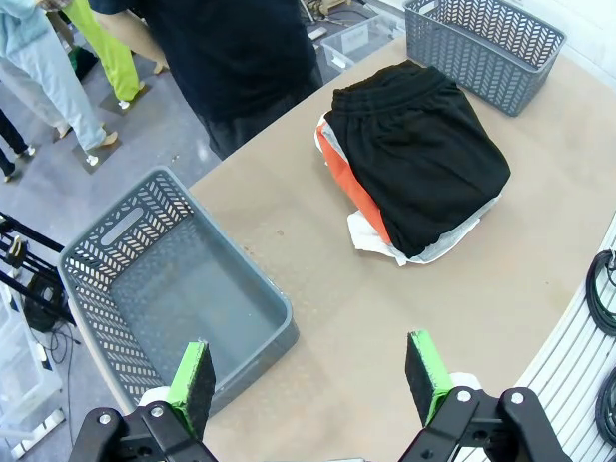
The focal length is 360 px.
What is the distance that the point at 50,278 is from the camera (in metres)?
1.101

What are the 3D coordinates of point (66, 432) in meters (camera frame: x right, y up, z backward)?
(-1.141, -0.954, -1.237)

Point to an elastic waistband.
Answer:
(392, 96)

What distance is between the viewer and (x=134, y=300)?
529 millimetres

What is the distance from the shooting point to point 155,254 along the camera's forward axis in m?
0.562

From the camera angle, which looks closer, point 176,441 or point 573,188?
point 176,441

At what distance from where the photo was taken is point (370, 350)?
458mm

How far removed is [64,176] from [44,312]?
0.926 meters

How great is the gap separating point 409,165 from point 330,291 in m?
0.204

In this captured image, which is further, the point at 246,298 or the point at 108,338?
the point at 246,298

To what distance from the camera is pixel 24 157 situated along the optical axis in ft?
6.985

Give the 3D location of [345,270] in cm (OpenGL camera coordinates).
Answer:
(5.4, -5.7, -51.2)

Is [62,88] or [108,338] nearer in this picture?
[108,338]

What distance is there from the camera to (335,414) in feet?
1.399

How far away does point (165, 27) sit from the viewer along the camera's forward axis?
58.6cm

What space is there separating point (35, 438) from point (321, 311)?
5.820ft

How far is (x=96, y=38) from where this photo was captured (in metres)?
1.688

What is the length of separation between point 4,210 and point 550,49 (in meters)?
3.025
